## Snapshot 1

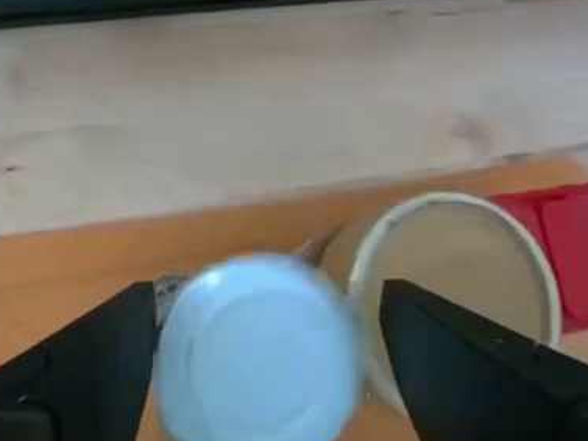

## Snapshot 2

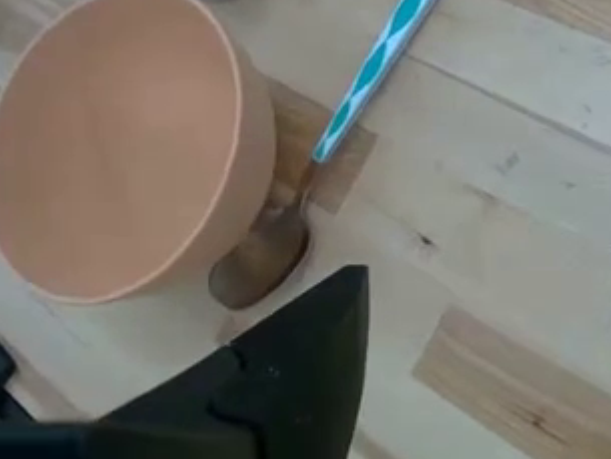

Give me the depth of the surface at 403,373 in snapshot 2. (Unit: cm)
About 30.1 centimetres
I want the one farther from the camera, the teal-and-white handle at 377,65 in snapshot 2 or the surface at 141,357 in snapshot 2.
The surface at 141,357 in snapshot 2
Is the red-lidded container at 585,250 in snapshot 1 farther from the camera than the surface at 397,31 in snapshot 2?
No
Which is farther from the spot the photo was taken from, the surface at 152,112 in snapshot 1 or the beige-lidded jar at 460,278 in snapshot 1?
The surface at 152,112 in snapshot 1
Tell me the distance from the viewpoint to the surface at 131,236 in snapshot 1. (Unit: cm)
About 21.5 centimetres
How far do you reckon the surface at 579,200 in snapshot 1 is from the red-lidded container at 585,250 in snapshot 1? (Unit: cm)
About 1.7 centimetres
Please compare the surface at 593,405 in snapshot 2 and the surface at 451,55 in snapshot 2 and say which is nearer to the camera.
The surface at 593,405 in snapshot 2
